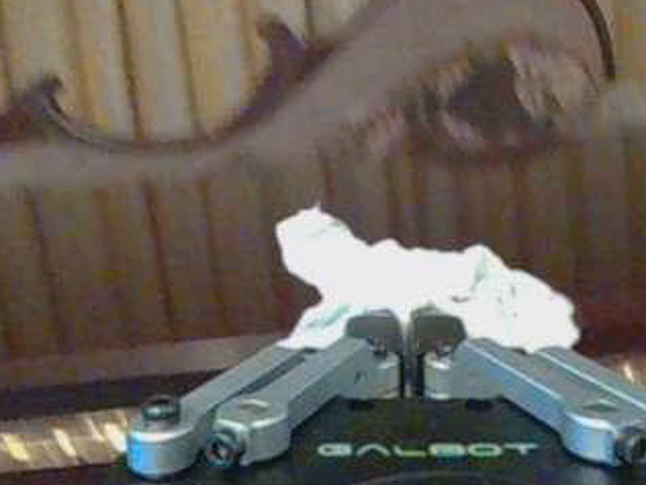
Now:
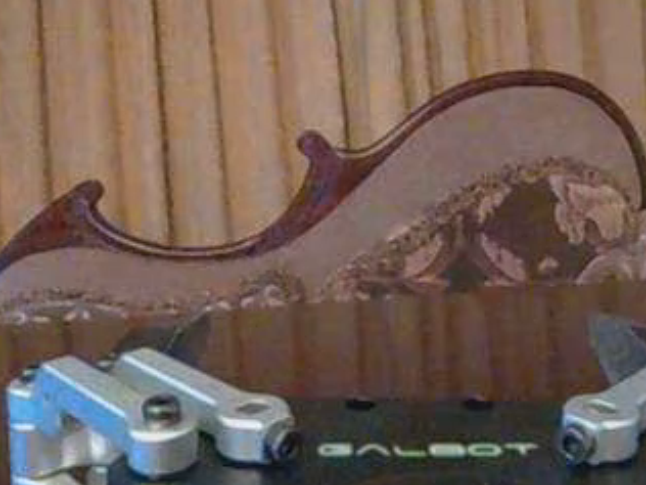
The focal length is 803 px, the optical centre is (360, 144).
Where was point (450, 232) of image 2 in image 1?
[413, 111]
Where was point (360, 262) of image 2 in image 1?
[324, 145]
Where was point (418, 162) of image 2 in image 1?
[380, 45]
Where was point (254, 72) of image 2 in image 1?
out of view
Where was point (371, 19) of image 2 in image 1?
out of view
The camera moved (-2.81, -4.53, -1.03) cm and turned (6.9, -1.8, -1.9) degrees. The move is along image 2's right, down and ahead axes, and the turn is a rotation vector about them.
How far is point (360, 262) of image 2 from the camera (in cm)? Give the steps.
Match in image 1: (324, 145)
Lens distortion: small
With the camera's turn undone = (324, 145) rotated by (-6.9, 1.8, 1.9) degrees = (347, 241)
Disparity in y = 241 − 262 = -21 px
Pixels from centre = 241 − 144 = 97 px
Depth = (focal length × move down − pixels from centre × move ahead) / disparity = (803 × (-4.53) − 97 × (-1.03)) / (-21) = (-3637.59 − (-99.91)) / (-21) = -3537.68 / (-21) = 168.5 cm
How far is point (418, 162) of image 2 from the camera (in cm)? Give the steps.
Match in image 1: (380, 45)
Lens distortion: small
With the camera's turn undone = (380, 45) rotated by (-6.9, 1.8, 1.9) degrees = (407, 143)
Disparity in y = 143 − 162 = -19 px
Pixels from centre = 143 − 144 = -1 px
Depth = (focal length × move down − pixels from centre × move ahead) / disparity = (803 × (-4.53) − (-1) × (-1.03)) / (-19) = (-3637.59 − 1.03) / (-19) = -3638.62 / (-19) = 191.5 cm
